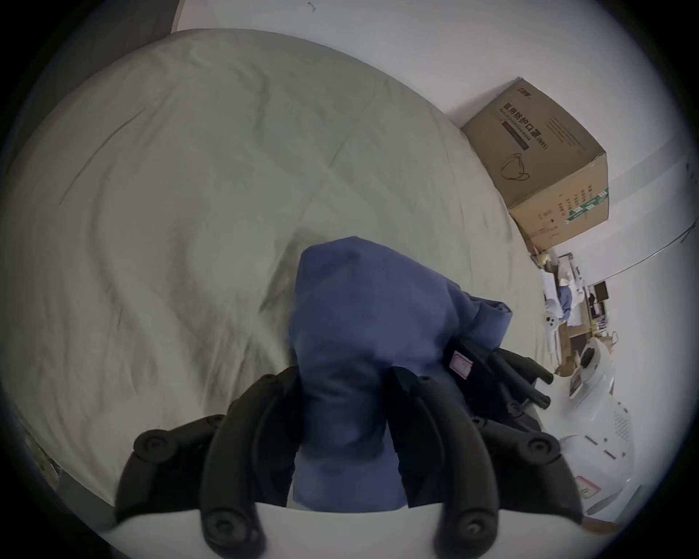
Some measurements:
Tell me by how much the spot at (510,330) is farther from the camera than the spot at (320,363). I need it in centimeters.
18.8 cm
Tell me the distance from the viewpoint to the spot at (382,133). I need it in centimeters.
27.2 cm
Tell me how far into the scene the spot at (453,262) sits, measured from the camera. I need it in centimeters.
23.9 cm
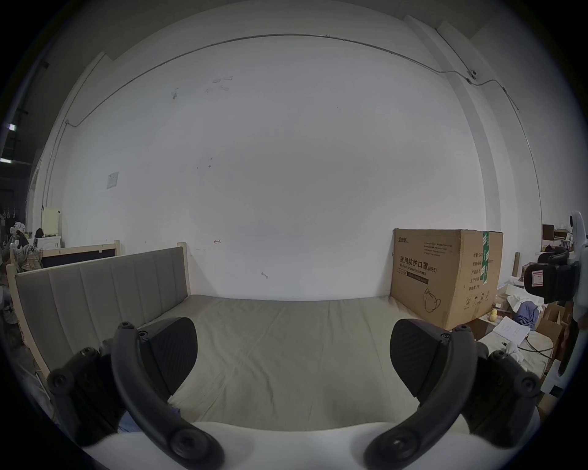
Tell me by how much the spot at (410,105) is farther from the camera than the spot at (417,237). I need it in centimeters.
21.4 cm
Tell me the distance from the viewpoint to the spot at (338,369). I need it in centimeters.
46.7 cm
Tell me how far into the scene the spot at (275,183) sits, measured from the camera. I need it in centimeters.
112.4 cm
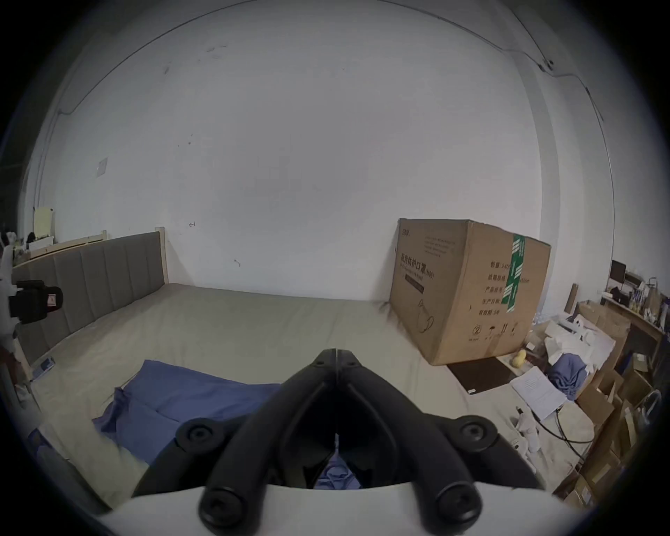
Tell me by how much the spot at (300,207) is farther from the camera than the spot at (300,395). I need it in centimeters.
97.2 cm
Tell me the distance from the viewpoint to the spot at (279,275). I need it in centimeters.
112.2 cm
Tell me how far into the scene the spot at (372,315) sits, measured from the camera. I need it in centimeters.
96.1 cm
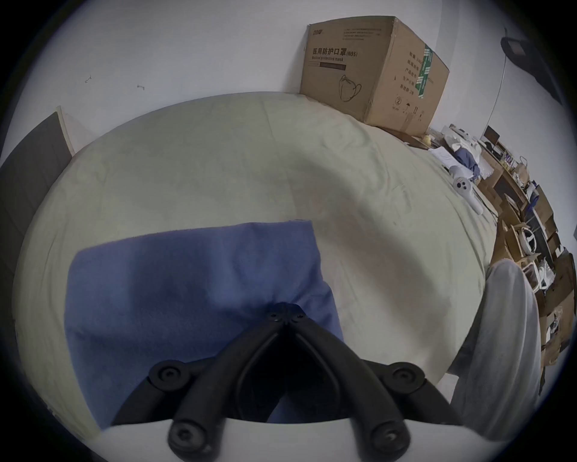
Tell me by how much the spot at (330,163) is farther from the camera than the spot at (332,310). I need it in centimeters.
15.0 cm
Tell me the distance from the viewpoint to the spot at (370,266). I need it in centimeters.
15.8 cm
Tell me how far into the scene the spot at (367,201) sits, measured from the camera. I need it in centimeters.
21.9 cm
